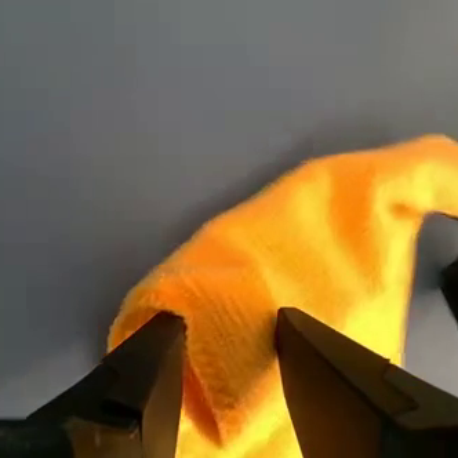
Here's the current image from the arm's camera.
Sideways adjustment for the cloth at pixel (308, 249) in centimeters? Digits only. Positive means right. 2.7
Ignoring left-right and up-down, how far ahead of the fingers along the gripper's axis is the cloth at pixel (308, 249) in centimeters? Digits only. 3.3
